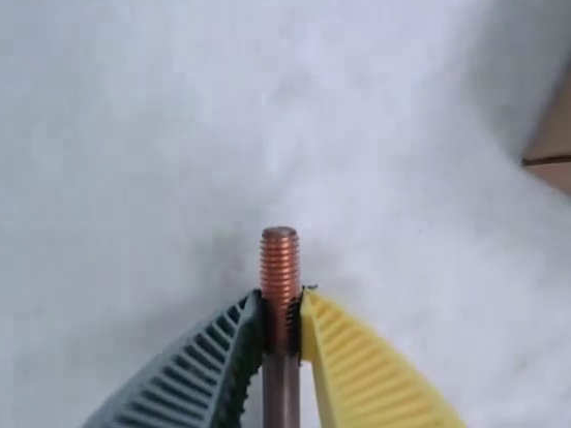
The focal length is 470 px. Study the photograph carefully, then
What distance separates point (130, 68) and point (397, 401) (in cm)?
11.1

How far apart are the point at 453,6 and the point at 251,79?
0.225 feet

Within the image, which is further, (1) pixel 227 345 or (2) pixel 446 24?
(2) pixel 446 24

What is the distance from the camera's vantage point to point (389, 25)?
0.475ft

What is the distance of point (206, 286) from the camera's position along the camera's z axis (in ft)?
0.432

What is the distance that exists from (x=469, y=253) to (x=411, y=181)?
0.093 ft

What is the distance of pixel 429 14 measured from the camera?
147 mm

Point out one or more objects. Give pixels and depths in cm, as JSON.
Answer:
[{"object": "copper bolt", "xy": [279, 284], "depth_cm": 11.4}]

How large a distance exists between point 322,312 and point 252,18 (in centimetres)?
8.8

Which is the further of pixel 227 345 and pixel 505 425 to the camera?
pixel 505 425

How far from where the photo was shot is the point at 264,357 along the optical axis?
11.7cm

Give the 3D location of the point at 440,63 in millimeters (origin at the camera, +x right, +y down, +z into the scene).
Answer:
(48, -47, 146)

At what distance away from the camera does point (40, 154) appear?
13.0cm

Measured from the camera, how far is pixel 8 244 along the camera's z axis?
0.416ft

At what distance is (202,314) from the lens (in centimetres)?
13.1

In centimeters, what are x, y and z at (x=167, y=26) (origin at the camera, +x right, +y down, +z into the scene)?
(-3.4, -5.4, 13.7)

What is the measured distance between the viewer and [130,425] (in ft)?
0.267
